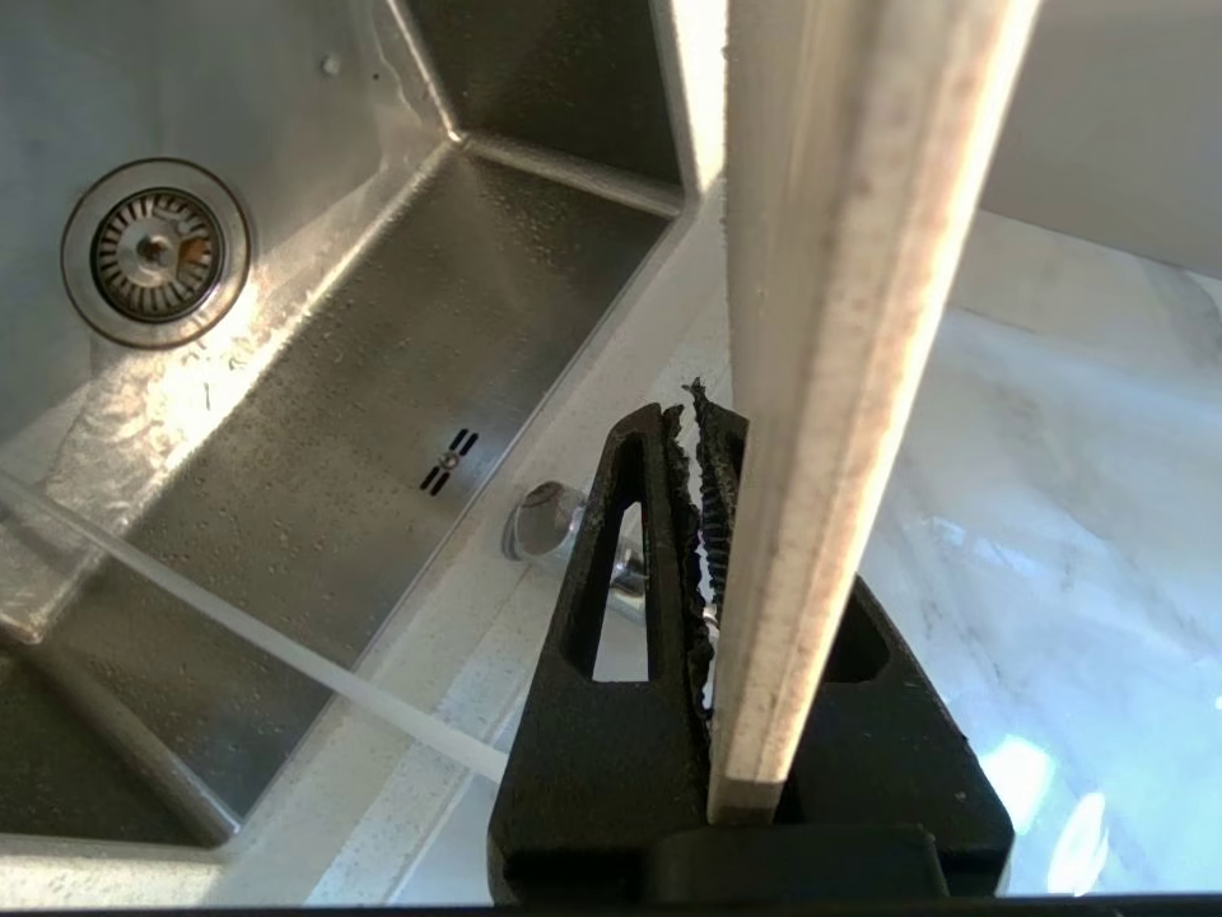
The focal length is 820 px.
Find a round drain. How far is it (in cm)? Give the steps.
Position in the image: (154, 237)
Edges: (155, 159), (155, 347)
Apparent span = 347 − 159 = 188 px
True span ≈ 11.2 cm
Depth = focal length × true span / apparent span = 820 × 11.2 / 188 = 48.9 cm
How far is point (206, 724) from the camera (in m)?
0.479
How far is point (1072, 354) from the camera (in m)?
0.600
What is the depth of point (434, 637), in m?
0.504
